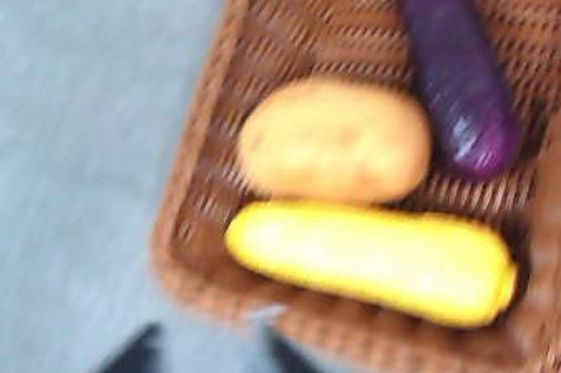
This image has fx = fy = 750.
<question>Shifting my gaze from the potato to the purple eggplant in this shot, do my eyes move left or right?</question>
<answer>right</answer>
<question>To make the potato's bounding box enclose the purple eggplant as well, do you extend it on the left or right side?</question>
<answer>right</answer>
